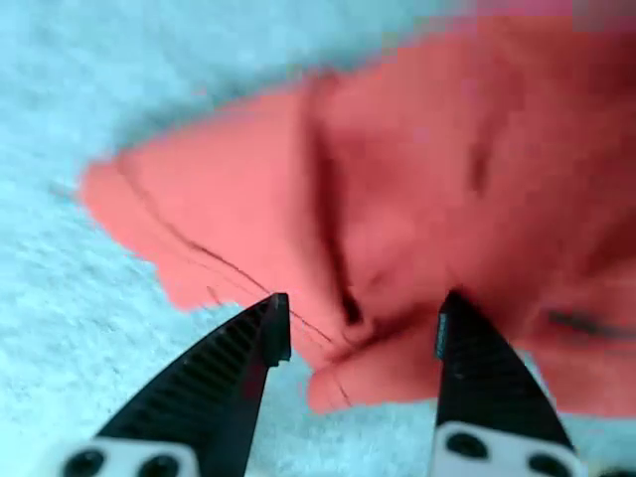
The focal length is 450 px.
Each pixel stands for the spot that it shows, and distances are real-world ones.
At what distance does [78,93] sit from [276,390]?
0.497 ft

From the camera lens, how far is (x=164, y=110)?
12.7 cm

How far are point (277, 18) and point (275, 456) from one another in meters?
0.230

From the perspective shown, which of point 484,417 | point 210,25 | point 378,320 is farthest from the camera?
point 378,320

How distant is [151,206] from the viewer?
0.139 metres

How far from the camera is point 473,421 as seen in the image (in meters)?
0.082

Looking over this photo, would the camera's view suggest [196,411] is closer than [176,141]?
Yes

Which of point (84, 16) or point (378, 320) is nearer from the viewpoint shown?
point (84, 16)

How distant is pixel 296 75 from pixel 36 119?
7.8cm

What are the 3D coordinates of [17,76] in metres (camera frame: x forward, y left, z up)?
(0.124, 0.079, 0.043)

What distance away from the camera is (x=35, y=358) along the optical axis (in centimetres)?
21.3

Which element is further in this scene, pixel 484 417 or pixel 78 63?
pixel 78 63

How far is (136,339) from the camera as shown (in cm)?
19.7

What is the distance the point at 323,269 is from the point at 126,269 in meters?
0.078

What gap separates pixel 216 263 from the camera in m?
0.153

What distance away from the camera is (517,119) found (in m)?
0.109

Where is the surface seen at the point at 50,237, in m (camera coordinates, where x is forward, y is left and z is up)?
(0.164, 0.091, -0.001)

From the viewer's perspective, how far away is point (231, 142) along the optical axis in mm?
127

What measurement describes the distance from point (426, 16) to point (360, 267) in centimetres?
7.4

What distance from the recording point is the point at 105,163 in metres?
0.138

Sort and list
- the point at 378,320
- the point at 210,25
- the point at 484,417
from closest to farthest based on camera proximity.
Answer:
the point at 484,417
the point at 210,25
the point at 378,320

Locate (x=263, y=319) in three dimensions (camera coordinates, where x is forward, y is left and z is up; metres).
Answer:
(0.120, 0.011, -0.023)
